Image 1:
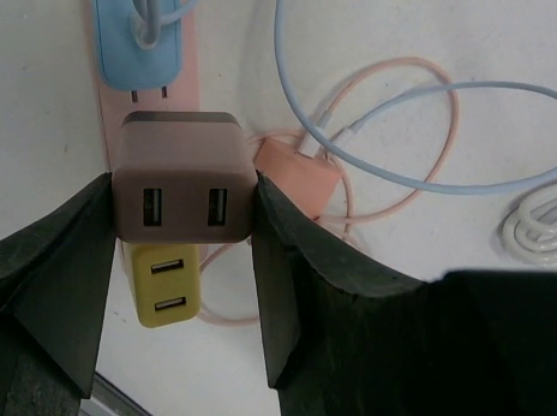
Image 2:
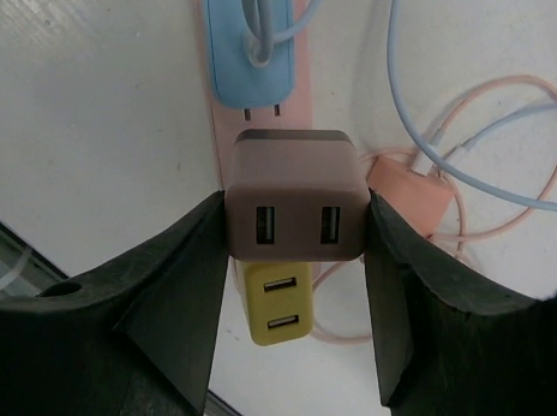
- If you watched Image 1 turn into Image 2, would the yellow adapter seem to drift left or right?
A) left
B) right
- B
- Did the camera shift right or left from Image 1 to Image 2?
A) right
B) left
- B
